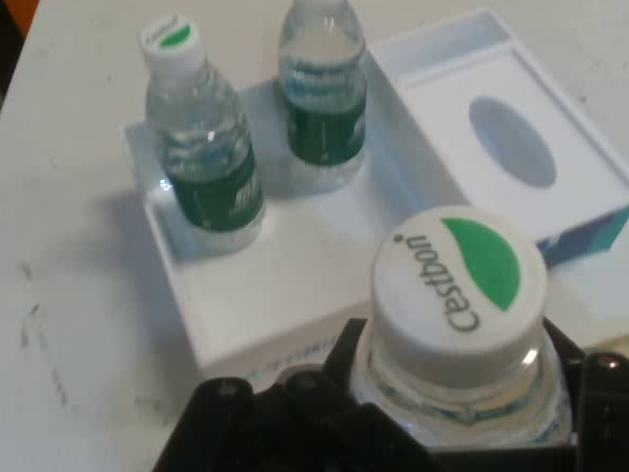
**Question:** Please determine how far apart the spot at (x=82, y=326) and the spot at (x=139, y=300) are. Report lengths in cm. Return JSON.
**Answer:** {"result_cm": 4.2}

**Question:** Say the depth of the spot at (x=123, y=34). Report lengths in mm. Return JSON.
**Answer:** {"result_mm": 636}

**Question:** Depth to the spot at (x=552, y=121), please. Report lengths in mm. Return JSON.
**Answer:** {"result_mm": 456}

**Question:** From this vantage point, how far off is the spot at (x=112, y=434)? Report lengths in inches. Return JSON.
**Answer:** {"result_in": 16.5}

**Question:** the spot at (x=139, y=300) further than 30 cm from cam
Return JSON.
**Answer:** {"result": true}

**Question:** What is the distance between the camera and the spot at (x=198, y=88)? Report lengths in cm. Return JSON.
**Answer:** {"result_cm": 36.6}

